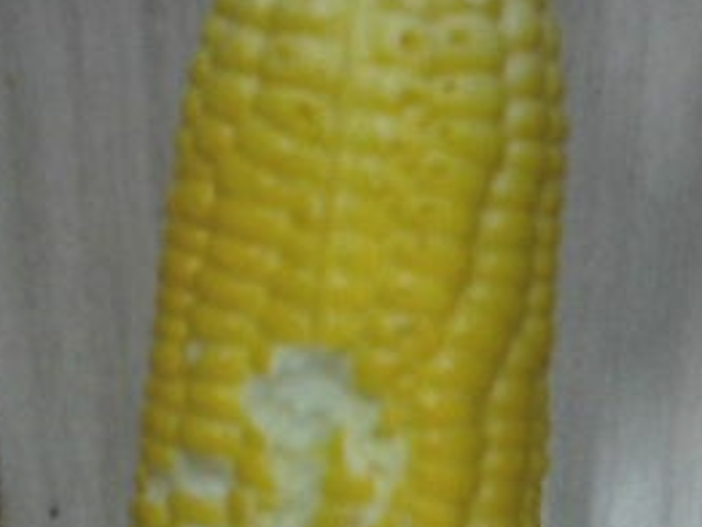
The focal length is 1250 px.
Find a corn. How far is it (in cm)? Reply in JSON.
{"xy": [342, 410], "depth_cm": 13.1}
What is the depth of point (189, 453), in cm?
13.7
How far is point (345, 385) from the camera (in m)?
0.131
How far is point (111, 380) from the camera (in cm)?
16.9
